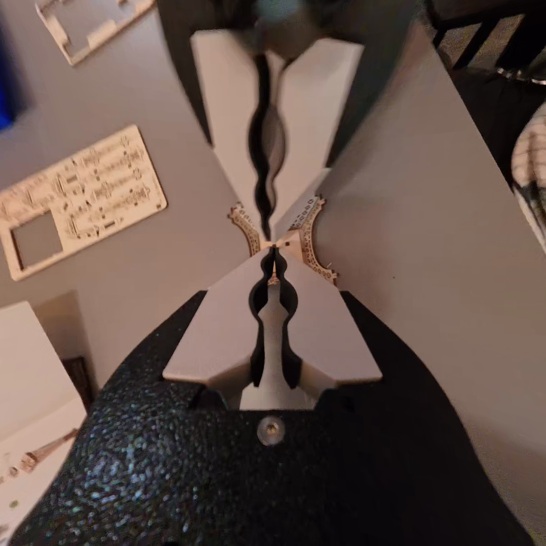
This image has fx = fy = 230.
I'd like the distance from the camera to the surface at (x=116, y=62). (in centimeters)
23.5
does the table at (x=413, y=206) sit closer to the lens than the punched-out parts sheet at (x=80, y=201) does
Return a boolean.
True
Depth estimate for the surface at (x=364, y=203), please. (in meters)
0.194
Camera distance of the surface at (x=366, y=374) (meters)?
0.065
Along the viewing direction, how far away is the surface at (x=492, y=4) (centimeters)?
23.8
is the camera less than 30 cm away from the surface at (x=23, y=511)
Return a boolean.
True
